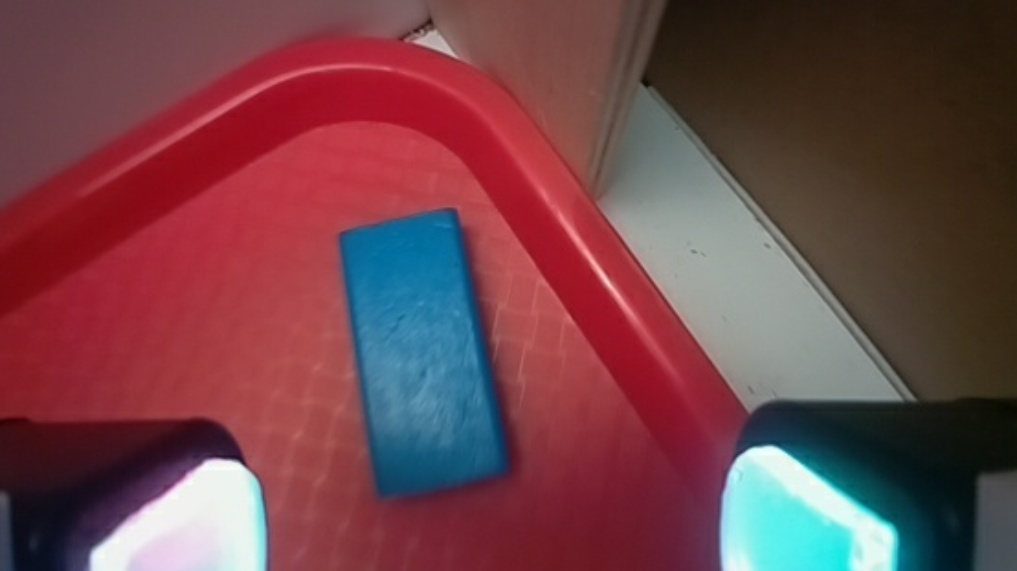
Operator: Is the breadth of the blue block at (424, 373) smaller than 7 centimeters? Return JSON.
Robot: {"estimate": true}
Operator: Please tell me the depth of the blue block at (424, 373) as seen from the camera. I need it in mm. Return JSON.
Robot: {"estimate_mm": 139}
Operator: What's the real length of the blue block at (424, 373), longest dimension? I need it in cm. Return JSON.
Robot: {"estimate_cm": 6}
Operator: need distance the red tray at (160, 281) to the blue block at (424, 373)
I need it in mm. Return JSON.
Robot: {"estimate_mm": 80}
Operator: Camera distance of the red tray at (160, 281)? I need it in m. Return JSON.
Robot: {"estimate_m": 0.16}
